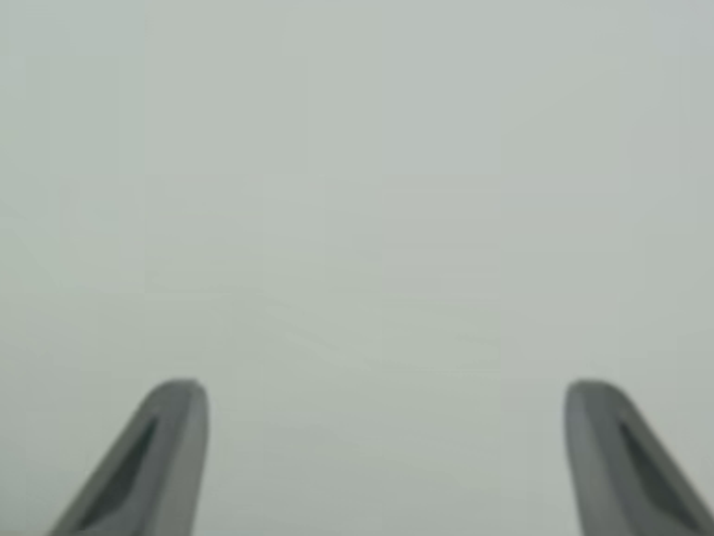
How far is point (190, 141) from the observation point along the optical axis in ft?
2.01

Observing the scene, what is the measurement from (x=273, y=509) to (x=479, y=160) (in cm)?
28.6

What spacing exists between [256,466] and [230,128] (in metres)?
0.23

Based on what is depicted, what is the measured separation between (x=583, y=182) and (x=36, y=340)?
1.369 feet

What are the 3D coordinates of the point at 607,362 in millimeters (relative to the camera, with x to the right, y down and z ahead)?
(151, 56, 540)

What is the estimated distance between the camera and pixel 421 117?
21.84 inches

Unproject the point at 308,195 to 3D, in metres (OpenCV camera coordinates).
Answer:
(-0.031, -0.047, 0.589)

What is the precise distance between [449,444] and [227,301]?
0.589 ft

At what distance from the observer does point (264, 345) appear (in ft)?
2.03

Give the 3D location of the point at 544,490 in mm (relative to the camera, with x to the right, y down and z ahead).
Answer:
(119, 141, 566)

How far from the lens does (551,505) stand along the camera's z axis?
0.56m

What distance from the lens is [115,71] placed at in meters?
0.62

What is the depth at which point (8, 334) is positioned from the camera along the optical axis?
693mm

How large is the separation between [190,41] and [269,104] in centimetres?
6.8

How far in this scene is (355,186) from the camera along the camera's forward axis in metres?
0.58

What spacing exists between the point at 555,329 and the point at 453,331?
64 millimetres

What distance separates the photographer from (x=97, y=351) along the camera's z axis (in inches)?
26.25

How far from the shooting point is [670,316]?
0.52 meters
